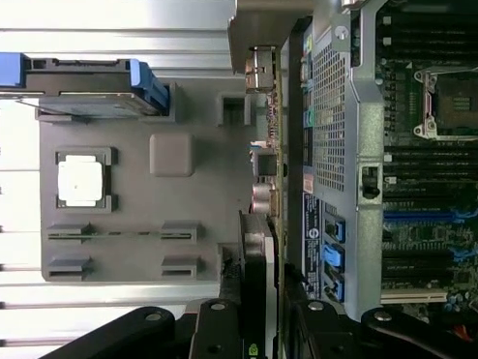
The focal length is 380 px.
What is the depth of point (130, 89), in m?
0.24
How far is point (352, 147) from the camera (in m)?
0.24
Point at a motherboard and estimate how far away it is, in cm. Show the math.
Location: (467, 82)
Endpoints: (465, 16), (465, 313)
Size in pixels = 313 - 16 = 297 px
Physical size ≈ 30.8 cm
Depth = focal length * physical size / size in pixels = 380 * 30.8 / 297 = 39.4 cm
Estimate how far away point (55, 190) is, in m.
0.38
